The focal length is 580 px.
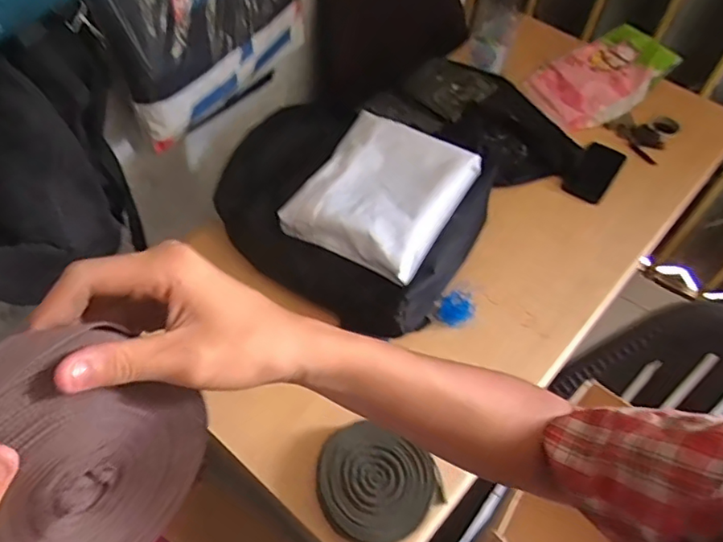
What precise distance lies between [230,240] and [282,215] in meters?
0.151

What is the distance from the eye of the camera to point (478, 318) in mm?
881

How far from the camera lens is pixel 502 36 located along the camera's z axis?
1.119 metres

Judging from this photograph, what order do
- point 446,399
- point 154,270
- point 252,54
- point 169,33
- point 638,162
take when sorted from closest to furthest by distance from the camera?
point 154,270 → point 446,399 → point 169,33 → point 252,54 → point 638,162

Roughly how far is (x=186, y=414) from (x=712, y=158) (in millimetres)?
1259

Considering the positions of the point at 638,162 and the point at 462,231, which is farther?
the point at 638,162

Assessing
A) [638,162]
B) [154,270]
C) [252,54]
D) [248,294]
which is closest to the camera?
[154,270]

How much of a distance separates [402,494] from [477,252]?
0.412 m

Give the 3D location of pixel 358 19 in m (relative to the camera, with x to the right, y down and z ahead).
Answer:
(-0.008, -0.663, 1.548)

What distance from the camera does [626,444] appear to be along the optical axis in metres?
0.329

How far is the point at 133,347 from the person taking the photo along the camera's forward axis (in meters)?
0.249

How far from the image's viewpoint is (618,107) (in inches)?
46.64

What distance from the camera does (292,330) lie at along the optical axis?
0.300m

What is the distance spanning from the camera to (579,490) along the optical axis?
0.352 meters

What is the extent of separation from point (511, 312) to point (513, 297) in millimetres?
31

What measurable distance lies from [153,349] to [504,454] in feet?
0.774

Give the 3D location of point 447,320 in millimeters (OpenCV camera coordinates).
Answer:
(133, 77, 886)

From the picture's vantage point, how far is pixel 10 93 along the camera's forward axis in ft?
2.189

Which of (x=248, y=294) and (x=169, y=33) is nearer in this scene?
(x=248, y=294)

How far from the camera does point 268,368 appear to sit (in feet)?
0.933

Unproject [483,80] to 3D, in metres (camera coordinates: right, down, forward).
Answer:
(0.240, -0.373, 1.146)

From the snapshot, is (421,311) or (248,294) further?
(421,311)

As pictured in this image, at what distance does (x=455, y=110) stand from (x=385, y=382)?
85.6cm
